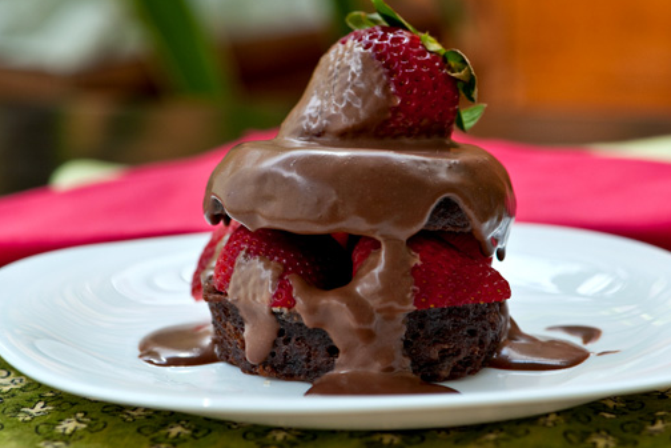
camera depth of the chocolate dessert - 34.4 cm
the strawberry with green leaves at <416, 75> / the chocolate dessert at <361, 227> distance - 4.6 cm
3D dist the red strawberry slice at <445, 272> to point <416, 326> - 1.5 cm
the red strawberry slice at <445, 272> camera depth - 35.1 cm
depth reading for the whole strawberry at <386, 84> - 36.6 cm
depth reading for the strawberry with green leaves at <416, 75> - 36.6 cm
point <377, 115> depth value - 36.3 cm
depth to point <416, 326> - 35.5 cm
